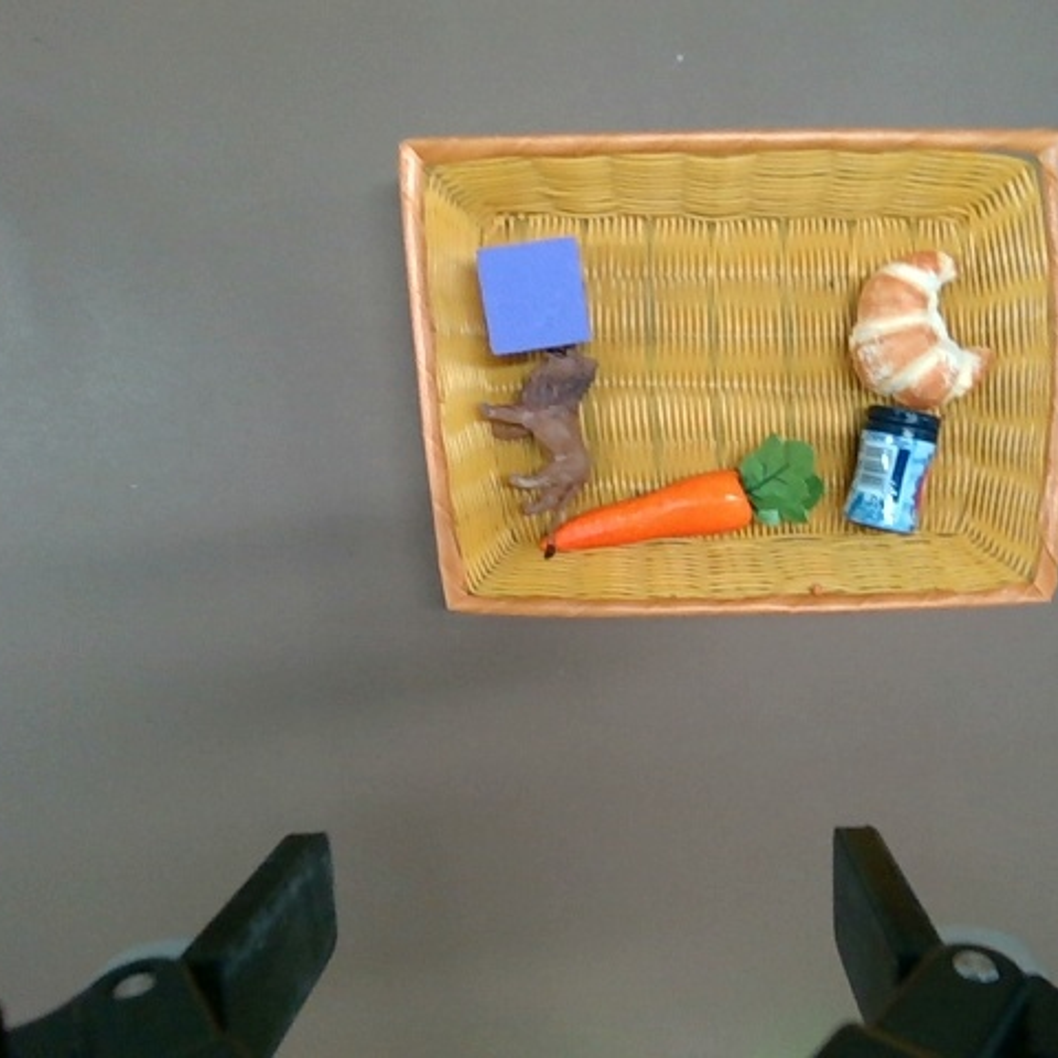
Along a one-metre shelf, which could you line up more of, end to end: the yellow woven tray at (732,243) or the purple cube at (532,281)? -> the purple cube
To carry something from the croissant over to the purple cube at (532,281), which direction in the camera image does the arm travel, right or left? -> left
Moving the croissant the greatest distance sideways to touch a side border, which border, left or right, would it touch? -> left
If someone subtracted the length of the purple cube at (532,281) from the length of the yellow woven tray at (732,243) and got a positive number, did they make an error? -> no
